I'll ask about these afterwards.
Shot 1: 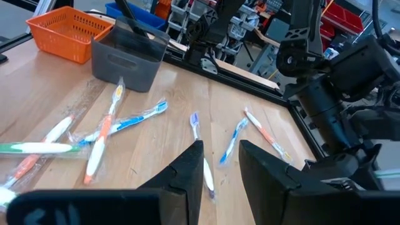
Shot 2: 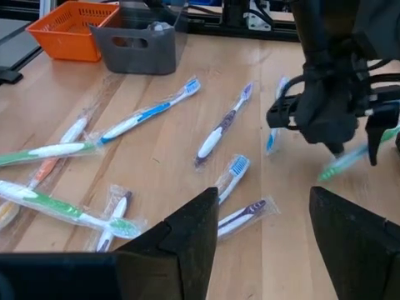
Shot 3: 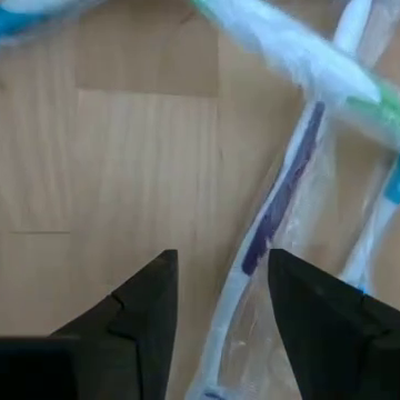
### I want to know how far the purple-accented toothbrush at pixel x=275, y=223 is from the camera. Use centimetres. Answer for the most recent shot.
12.6

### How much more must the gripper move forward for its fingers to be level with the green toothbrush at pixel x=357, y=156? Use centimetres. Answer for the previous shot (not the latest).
21.7

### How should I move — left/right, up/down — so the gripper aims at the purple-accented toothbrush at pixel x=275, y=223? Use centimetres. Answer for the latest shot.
right: 2.0, up: 0.4

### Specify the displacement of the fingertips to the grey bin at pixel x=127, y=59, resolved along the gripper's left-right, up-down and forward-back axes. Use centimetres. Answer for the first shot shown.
left: 15.4, up: 1.6, forward: 30.6

